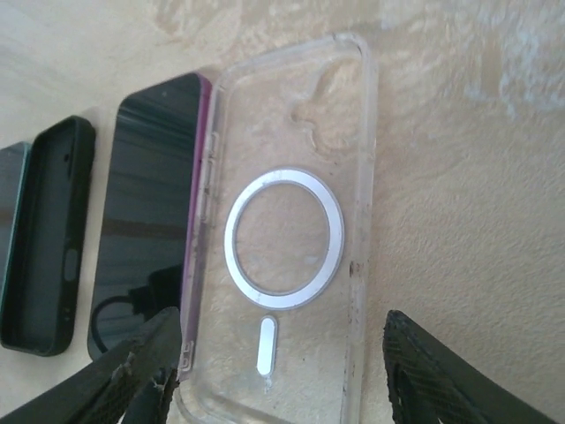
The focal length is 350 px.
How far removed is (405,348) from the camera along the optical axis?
0.079m

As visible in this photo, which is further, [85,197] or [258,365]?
[85,197]

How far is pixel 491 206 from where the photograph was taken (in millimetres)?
103

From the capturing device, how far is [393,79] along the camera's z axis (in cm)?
12.7

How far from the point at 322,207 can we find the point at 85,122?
0.182 metres

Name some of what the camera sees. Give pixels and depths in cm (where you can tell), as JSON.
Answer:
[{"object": "clear case", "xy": [282, 238]}, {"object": "black case", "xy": [49, 238], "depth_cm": 22.9}]

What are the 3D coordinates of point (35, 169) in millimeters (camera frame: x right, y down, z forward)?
(-182, -30, 256)

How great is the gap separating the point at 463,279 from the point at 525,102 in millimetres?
56

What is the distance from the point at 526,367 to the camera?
3.60 inches

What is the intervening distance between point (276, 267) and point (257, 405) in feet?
0.171

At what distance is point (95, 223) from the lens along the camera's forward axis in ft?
0.694

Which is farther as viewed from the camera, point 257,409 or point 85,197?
point 85,197

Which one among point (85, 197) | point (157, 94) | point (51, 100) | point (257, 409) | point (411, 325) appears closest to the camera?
point (411, 325)

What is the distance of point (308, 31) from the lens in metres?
0.153

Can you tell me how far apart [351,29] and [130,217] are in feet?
0.455

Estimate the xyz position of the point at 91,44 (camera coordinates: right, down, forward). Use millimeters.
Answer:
(-143, -125, 261)

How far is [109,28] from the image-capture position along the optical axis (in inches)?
9.86

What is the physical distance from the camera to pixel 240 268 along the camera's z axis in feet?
0.481
